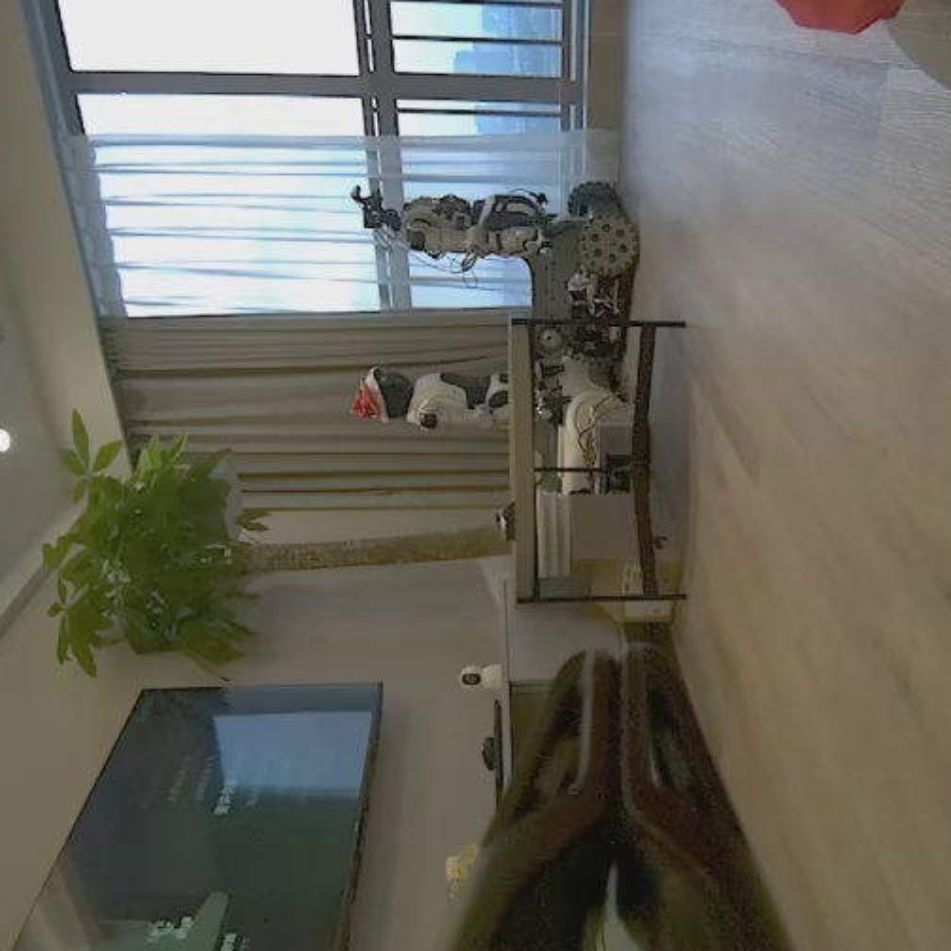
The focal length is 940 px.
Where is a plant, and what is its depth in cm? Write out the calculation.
Location: (153, 561)
Opposite edges: (61, 537), (245, 580)
Apparent size = √((245 − 61)² + (580 − 537)²) = 189 px
Real size ≈ 66.7 cm
Depth = focal length × real size ÷ apparent size = 940 × 66.7 ÷ 189 = 331.7 cm
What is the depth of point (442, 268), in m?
3.807
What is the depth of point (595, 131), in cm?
355.7
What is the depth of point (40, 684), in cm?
321.2
